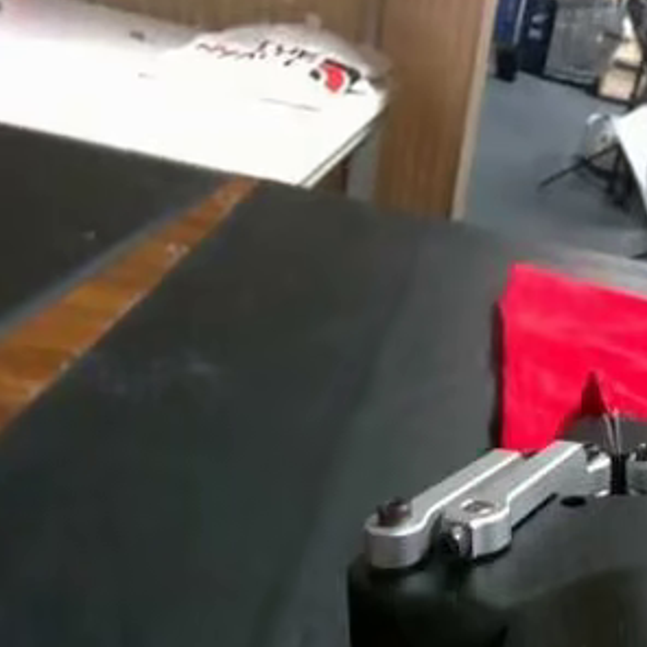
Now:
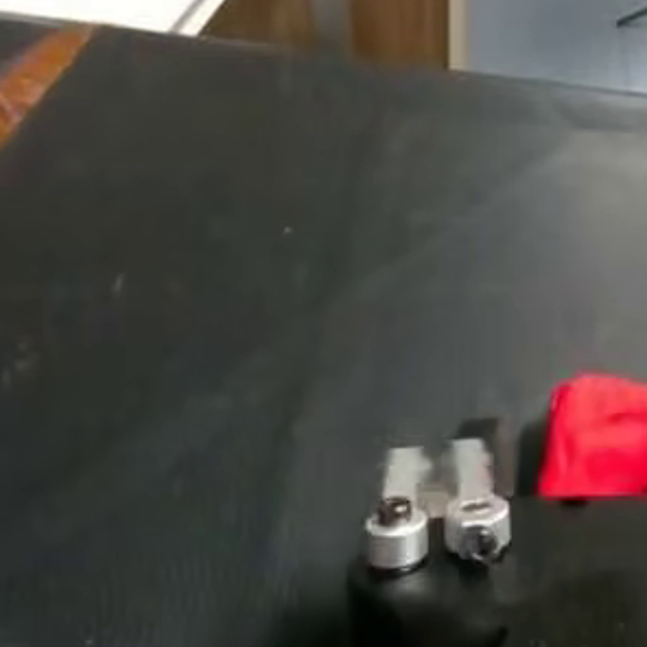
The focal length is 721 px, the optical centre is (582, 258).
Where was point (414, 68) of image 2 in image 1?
[441, 223]
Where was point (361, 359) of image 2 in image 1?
[411, 330]
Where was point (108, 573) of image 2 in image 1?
[293, 378]
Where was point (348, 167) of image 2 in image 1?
[403, 259]
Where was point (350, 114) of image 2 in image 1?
[404, 237]
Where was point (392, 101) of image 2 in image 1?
[428, 235]
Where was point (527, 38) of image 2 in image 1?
hidden
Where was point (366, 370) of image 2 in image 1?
[413, 334]
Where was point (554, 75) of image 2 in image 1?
hidden
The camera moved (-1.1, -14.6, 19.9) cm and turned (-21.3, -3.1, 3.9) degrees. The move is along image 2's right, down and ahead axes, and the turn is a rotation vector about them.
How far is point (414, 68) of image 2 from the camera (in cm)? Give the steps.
In image 1: (441, 223)
Lens distortion: small
With the camera's turn undone = (441, 223) rotated by (21.3, 3.1, -3.9) degrees = (459, -53)
Shift in y = -53 - 68 = -121 px
Pixels from centre = -53 - 258 = -311 px
Depth = (focal length * move down - pixels from centre * move ahead) / shift = (721 * (-14.6) - (-311) * 19.9) / (-121) = (-10526.6 - (-6188.9)) / (-121) = -4337.7 / (-121) = 35.8 cm
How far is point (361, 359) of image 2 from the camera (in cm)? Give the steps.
In image 1: (411, 330)
Lens distortion: small
With the camera's turn undone = (411, 330) rotated by (21.3, 3.1, -3.9) degrees = (444, 68)
Shift in y = 68 - 359 = -291 px
Pixels from centre = 68 - 258 = -190 px
Depth = (focal length * move down - pixels from centre * move ahead) / shift = (721 * (-14.6) - (-190) * 19.9) / (-291) = (-10526.6 - (-3781)) / (-291) = -6745.6 / (-291) = 23.2 cm
